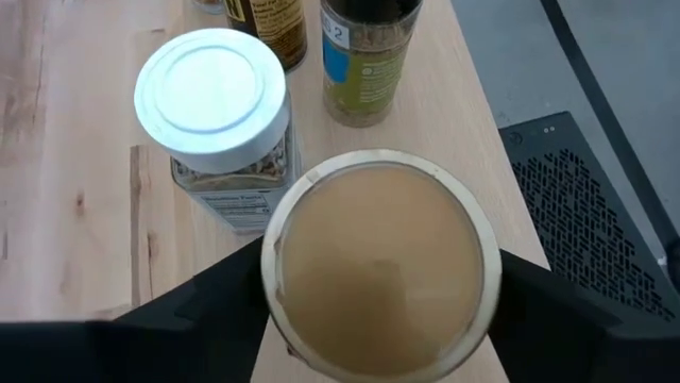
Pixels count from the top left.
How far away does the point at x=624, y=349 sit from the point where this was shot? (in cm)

5 centimetres.

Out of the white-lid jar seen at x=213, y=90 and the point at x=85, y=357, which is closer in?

The point at x=85, y=357.

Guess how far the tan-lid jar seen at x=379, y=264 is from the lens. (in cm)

9 centimetres.

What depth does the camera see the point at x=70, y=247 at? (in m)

0.34 metres.

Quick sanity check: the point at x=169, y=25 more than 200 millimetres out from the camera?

Yes.

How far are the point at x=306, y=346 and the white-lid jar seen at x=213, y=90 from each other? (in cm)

7 centimetres.

